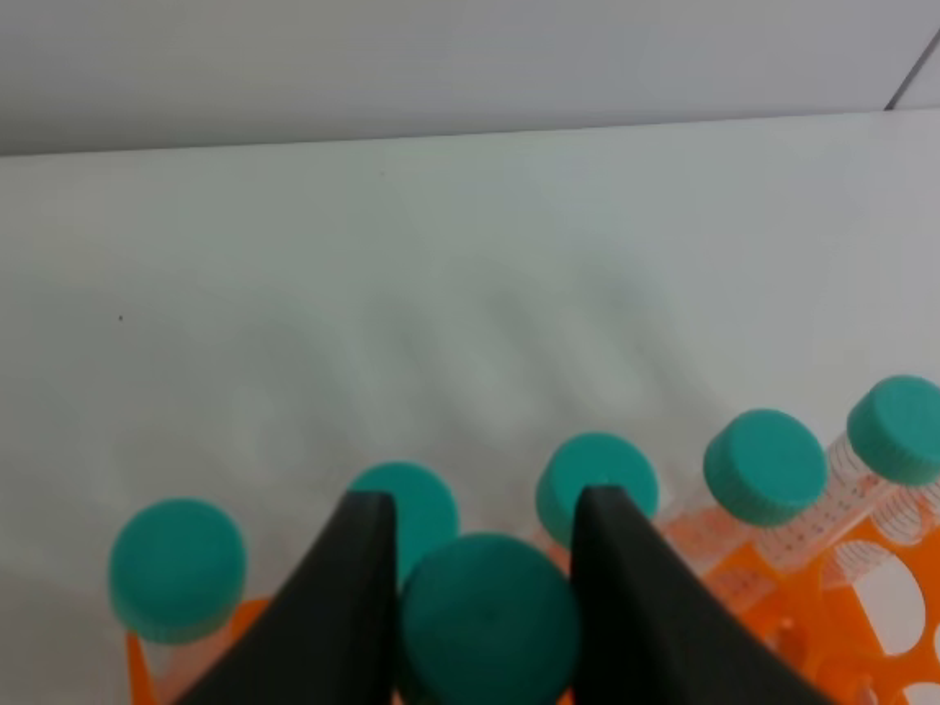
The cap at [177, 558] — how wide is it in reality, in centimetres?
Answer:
I'd estimate 1.9 centimetres.
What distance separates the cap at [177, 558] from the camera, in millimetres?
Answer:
Approximately 150 millimetres.
